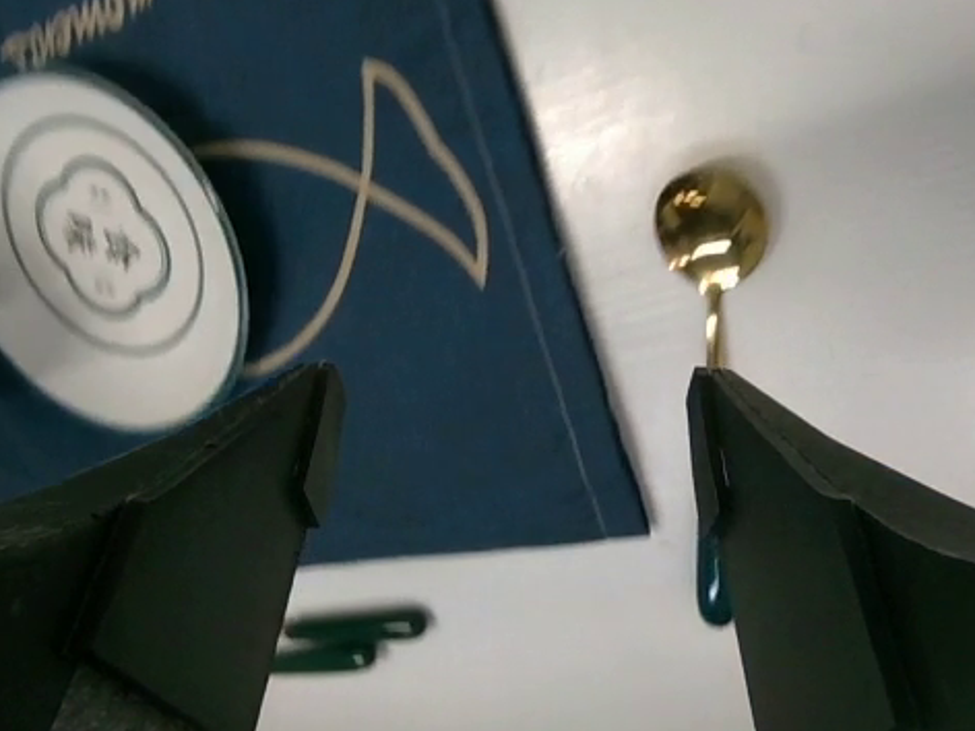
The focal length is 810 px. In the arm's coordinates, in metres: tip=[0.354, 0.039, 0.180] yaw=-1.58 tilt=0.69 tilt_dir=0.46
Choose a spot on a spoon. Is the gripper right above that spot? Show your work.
Spoon: at (711, 219)
Spot straight below the gripper: (680, 231)
Offset right in the image ≈ 0.011 m
Offset up in the image ≈ 0.005 m
Image right, in the arm's axes = (cos(yaw), sin(yaw)) = (cos(-1.58), sin(-1.58)) = (-0.009, -1.000)
Image up, in the arm's axes = (-sin(yaw), cos(yaw)) = (1.000, -0.009)
Move = offset right × image right + offset up × image up = 0.011 × (-0.009, -1.000) + 0.005 × (1.000, -0.009) = (0.005, -0.011) m
New position = tip + move = (0.354, 0.039) + (0.005, -0.011) = (0.359, 0.028) m
Length of the move = √(0.005² + (-0.011)²) = 0.012 m
Lined up (within 0.02 m)? 0.012 < 0.02, so yes
